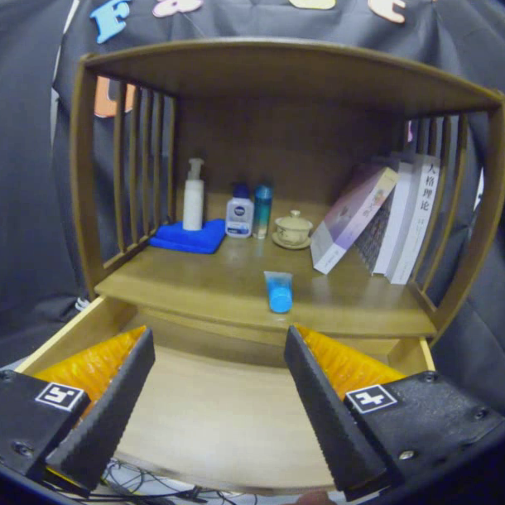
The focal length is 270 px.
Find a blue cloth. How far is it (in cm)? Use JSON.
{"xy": [180, 240], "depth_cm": 52.5}
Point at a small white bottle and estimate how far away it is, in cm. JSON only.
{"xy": [239, 207], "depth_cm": 57.0}
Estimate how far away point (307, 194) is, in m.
0.58
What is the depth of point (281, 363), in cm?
36.9
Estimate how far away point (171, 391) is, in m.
0.30
